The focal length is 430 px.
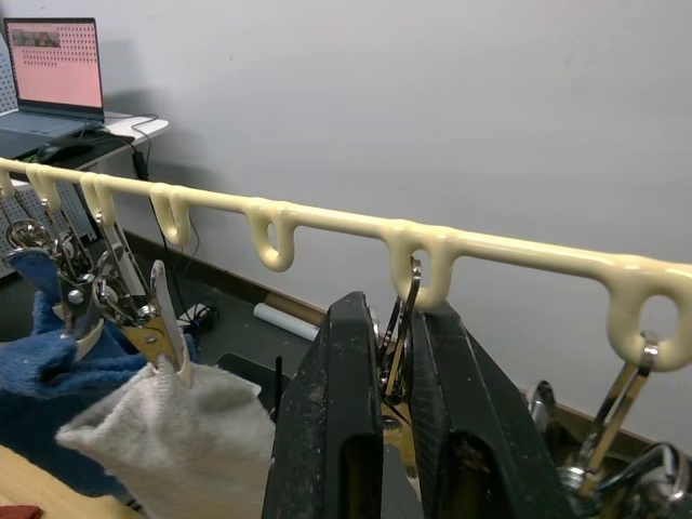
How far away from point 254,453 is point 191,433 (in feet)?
0.126

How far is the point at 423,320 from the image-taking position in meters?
0.084

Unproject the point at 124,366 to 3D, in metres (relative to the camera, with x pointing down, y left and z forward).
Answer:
(0.049, 0.096, 0.183)

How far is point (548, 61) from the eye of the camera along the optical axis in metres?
0.644

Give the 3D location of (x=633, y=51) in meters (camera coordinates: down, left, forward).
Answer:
(-0.287, -0.408, 0.587)

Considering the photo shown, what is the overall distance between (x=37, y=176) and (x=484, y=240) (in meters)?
0.150

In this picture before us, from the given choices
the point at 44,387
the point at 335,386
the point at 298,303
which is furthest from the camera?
the point at 298,303

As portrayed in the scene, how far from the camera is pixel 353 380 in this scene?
2.65 inches

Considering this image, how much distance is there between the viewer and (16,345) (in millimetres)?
168

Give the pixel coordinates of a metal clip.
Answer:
(401, 297)

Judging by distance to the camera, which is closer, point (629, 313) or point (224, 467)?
point (629, 313)

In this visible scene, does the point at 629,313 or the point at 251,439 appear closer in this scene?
the point at 629,313

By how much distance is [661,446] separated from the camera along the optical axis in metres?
0.141

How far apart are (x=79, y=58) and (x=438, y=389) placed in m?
1.281

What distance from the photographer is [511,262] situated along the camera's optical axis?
0.075m

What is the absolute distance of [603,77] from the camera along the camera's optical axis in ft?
2.025

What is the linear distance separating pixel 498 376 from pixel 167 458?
0.154 meters

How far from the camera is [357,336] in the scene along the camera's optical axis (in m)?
0.078

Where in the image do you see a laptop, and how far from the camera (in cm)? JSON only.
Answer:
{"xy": [54, 66], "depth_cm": 106.2}
